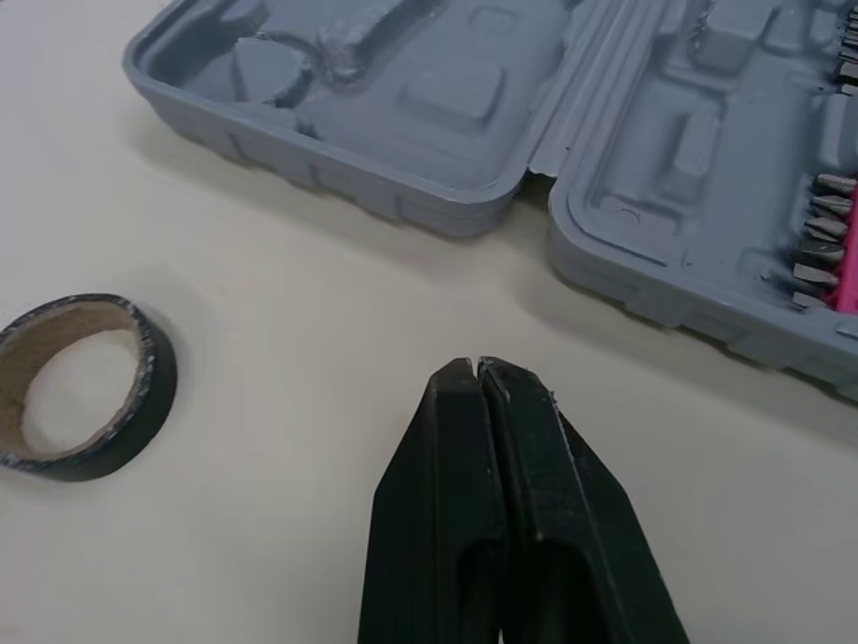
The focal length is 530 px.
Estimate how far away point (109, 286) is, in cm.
14.1
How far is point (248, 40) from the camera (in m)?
0.175
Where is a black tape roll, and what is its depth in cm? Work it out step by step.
Pixel: (40, 334)
Edge pixels: (88, 294), (88, 479)
Span in pixels = 479 - 294 = 185 px
Physical span: about 4.5 cm
Depth = focal length * physical span / span in pixels = 530 * 4.5 / 185 = 12.9 cm
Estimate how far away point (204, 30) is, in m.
0.167
